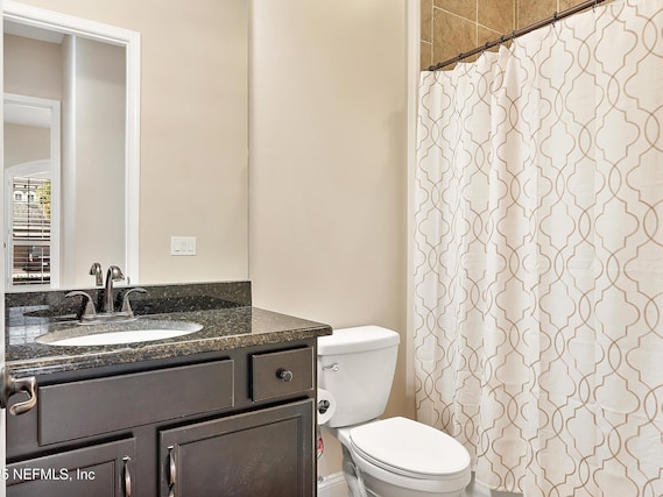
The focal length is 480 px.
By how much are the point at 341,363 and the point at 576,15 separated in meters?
1.48

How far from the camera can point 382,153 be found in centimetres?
222

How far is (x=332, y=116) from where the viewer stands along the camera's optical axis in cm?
205

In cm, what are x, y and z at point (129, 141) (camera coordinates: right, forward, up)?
(-69, 164, 37)

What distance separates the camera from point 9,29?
4.72 feet

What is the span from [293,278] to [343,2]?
121 cm

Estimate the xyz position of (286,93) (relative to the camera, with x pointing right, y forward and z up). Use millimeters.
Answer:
(-183, 1922, 624)

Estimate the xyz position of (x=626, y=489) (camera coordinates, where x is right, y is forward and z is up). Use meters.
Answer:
(0.93, 1.49, -0.76)

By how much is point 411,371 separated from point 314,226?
34.5 inches

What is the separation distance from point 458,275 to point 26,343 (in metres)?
1.54

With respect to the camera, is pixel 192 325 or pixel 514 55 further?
pixel 514 55

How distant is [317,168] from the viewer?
2015mm

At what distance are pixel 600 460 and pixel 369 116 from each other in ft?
5.25

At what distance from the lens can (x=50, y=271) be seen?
1508mm

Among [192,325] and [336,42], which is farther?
[336,42]

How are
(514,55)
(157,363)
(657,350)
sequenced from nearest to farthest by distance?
(157,363), (657,350), (514,55)

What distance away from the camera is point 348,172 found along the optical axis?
2.11 m

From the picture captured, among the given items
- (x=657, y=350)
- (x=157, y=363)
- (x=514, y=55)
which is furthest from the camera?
(x=514, y=55)

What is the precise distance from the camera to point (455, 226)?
2043mm

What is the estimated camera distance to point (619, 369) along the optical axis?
1.49m

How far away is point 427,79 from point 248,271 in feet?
3.88

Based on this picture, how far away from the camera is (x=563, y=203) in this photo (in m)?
1.64

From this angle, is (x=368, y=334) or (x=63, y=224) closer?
(x=63, y=224)
